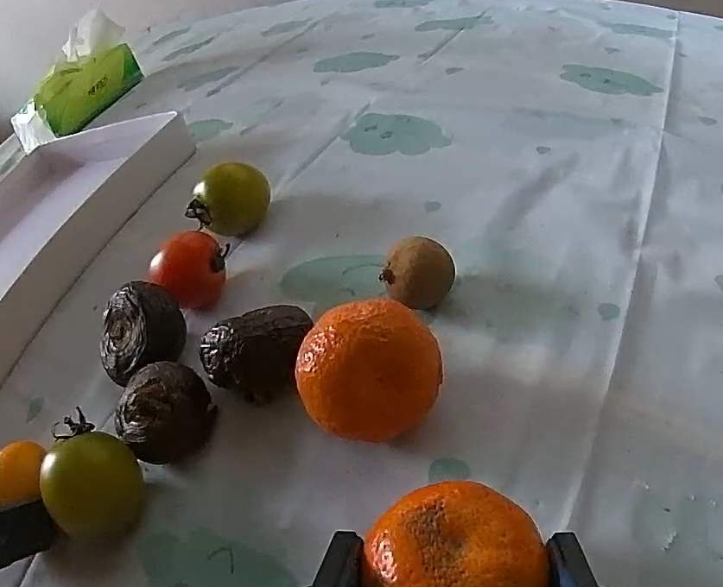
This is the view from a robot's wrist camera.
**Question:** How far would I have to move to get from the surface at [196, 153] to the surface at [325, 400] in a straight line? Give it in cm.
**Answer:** Approx. 25.5 cm.

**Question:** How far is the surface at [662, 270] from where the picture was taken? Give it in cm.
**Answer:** Approx. 17.1 cm.

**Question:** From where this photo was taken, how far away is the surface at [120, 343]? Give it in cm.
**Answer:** Approx. 18.7 cm.

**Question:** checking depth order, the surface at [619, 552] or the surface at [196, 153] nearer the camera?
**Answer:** The surface at [619, 552].

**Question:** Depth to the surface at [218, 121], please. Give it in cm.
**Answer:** Approx. 36.5 cm.

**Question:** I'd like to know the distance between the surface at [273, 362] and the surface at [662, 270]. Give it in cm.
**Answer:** Approx. 13.8 cm.

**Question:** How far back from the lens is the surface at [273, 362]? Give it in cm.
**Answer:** Approx. 15.8 cm.

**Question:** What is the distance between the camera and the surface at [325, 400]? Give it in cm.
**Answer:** Approx. 13.5 cm.

